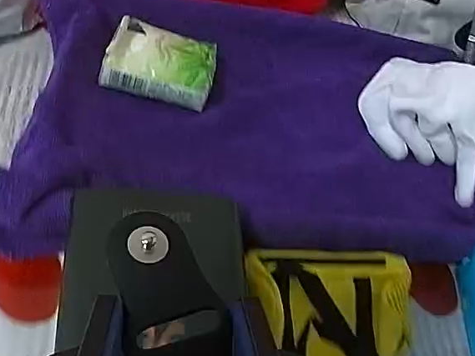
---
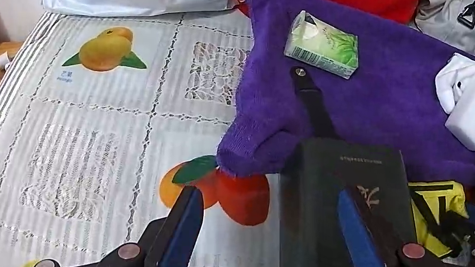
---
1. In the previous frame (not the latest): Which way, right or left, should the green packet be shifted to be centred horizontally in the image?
right
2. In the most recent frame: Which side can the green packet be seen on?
right
